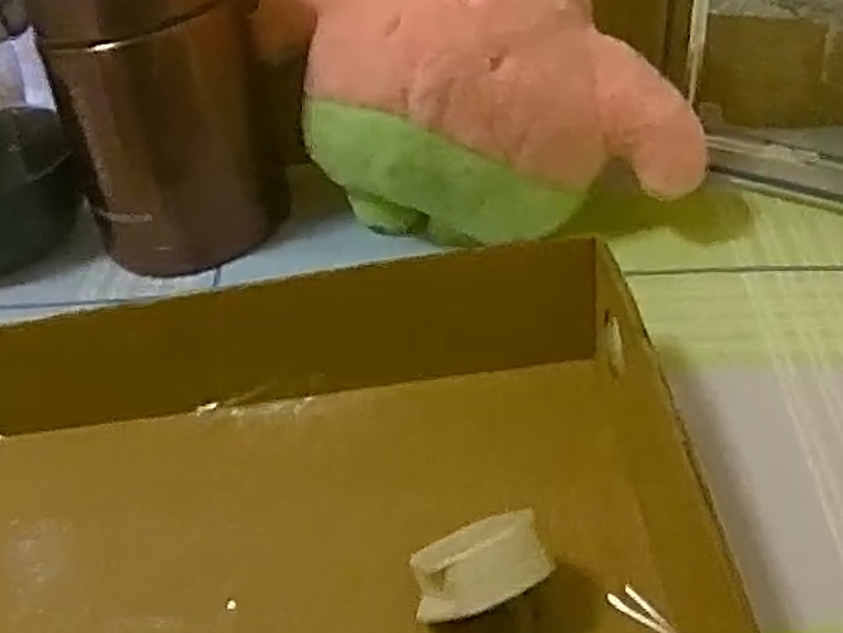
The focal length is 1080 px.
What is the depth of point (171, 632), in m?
0.385
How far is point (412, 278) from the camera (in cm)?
43.1
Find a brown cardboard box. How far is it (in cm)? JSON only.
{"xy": [181, 509], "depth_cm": 43.0}
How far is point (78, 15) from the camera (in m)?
0.487
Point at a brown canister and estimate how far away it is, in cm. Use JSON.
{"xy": [142, 30], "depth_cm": 49.0}
